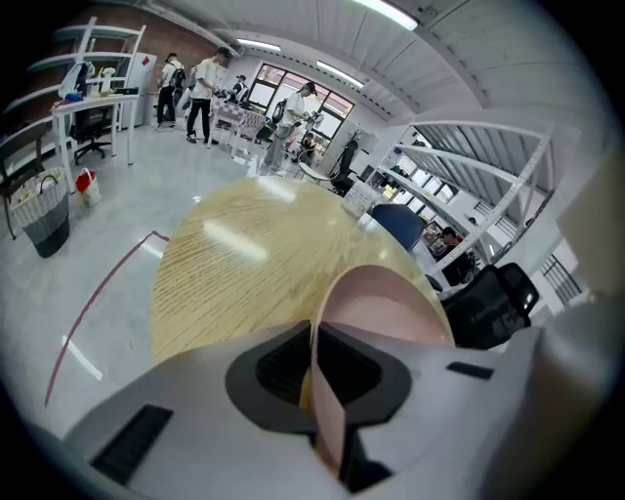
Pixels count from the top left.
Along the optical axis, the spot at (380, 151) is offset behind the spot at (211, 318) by 393.2 cm.
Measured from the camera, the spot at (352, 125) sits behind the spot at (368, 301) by 375.7 cm.
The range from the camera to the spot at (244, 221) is 17.2 cm.
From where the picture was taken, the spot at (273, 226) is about 19.3 cm away.
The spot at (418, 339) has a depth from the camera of 16.4 cm.
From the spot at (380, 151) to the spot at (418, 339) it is 547.9 cm.
